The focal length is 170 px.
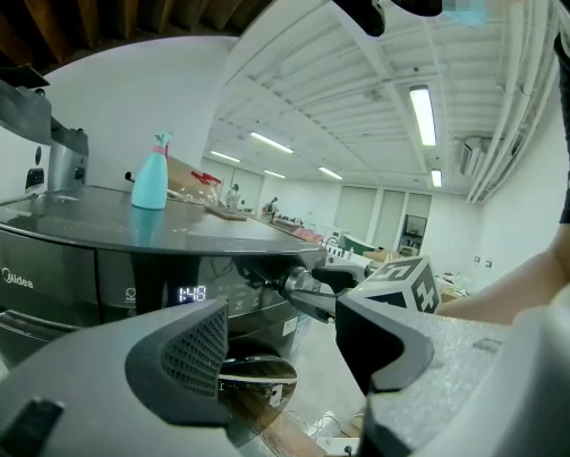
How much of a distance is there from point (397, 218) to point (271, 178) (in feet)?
14.65

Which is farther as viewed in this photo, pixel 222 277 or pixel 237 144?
pixel 237 144

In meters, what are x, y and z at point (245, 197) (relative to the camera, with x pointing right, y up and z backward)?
(-1.390, 1.059, -5.774)

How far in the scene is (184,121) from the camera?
4.184ft

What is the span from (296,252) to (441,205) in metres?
5.93

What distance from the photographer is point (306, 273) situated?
0.31 m

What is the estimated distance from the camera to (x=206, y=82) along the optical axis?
1.25 metres

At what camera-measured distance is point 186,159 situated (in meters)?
1.45

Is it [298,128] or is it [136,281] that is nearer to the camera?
[136,281]

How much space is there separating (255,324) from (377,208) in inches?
214.83

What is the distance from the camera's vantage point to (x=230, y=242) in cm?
25.6

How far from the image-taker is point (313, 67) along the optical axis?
1.57 meters

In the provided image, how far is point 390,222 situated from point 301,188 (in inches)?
122.46

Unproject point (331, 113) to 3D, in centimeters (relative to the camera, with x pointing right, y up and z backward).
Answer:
(84.4, 204.8, -259.7)

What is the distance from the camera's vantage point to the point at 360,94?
186.0cm

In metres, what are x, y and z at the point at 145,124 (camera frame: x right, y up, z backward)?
(-1.176, 0.844, -1.025)

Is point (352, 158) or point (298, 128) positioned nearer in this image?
point (298, 128)

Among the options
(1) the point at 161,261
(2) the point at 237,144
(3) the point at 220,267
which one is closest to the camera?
(1) the point at 161,261

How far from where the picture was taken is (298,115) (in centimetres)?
284.7

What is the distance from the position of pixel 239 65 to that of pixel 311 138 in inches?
107.37

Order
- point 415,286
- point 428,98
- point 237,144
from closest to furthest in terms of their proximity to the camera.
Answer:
point 415,286 < point 428,98 < point 237,144

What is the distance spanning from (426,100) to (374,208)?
13.225 feet

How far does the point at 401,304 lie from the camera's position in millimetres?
136
